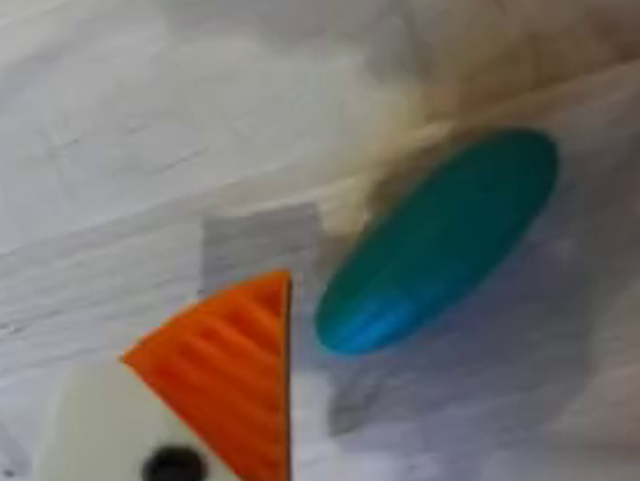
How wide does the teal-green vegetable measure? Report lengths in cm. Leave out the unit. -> 3.3
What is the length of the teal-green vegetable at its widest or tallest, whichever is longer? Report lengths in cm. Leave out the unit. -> 8.9
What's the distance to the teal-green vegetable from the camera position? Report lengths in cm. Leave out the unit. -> 23.3
